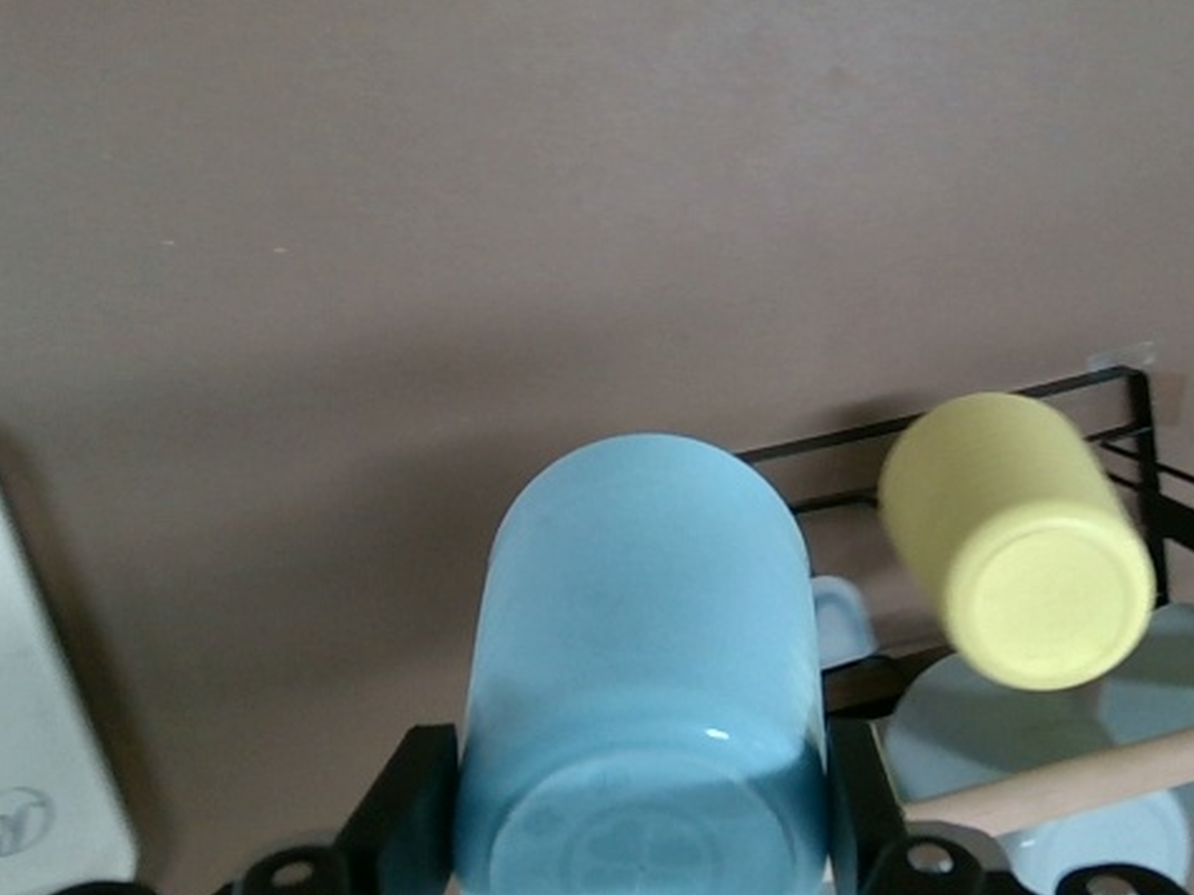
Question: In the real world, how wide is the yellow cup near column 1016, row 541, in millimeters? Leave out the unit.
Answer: 63

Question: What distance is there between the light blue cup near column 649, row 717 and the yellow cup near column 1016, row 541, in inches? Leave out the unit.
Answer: 6.2

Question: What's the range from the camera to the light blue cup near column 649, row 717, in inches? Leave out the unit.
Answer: 5.2

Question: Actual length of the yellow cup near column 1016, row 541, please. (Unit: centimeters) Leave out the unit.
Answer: 9.5

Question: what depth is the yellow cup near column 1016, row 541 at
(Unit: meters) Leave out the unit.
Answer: 0.261

